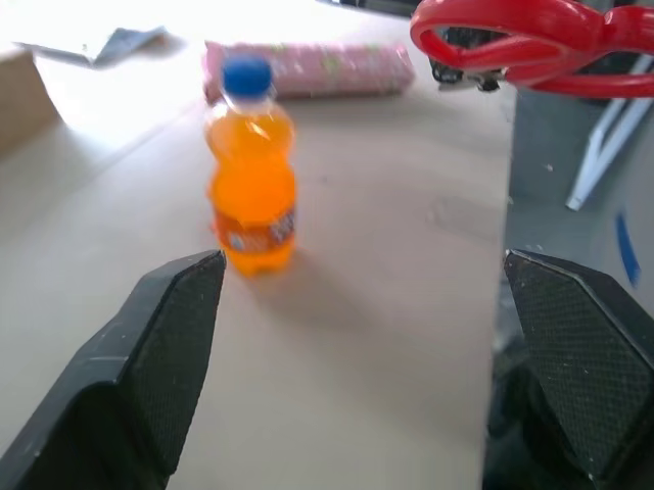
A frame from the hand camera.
Q1. In a camera frame with z pointing forward, is the z-offset from the orange bottle seen at (248, 128) to the long pink patterned packet seen at (308, 70) positive or negative?
[a] positive
[b] negative
A1. a

Q2. If a grayscale depth render shows close things white and distant things black, which would be whiter, the orange bottle seen at (248, 128) or the long pink patterned packet seen at (308, 70)?
[a] the long pink patterned packet
[b] the orange bottle
A2. b

